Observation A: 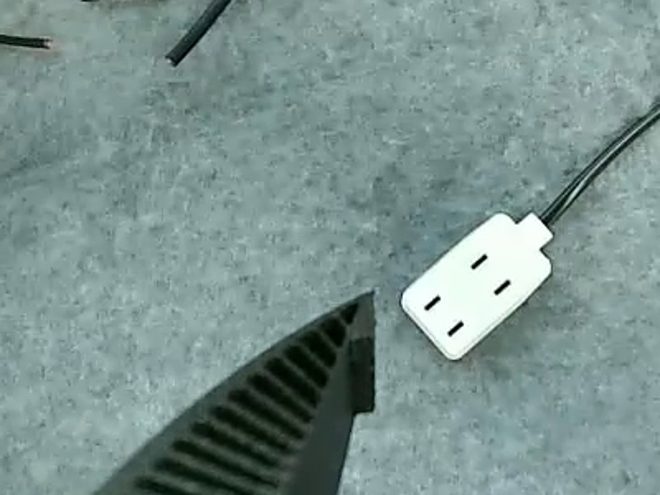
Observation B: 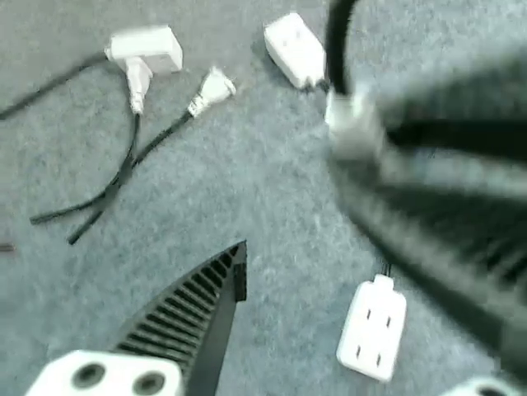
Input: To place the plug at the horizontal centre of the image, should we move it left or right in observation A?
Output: left
